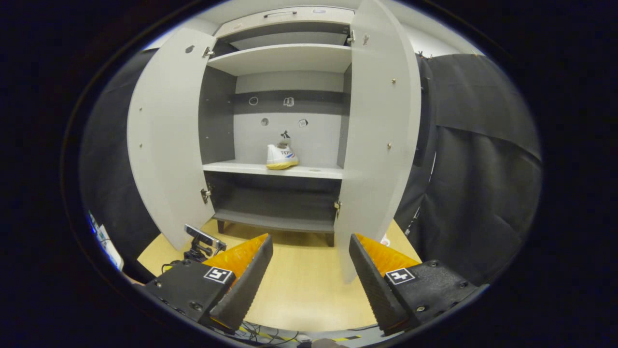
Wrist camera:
[request] How far from the camera would you say pixel [337, 291] is, in cm?
[reply] approx. 34.0 centimeters
[request] Between pixel [196, 100] and pixel [233, 267], which is nearer the lens?
[reply] pixel [233, 267]
[request] From this vantage point, how far off is pixel [217, 126], in cm?
[reply] approx. 48.7 centimeters
[request] Let me know whether pixel [418, 206] is farther from the camera than 60 centimeters. Reply YES or NO.
[reply] YES
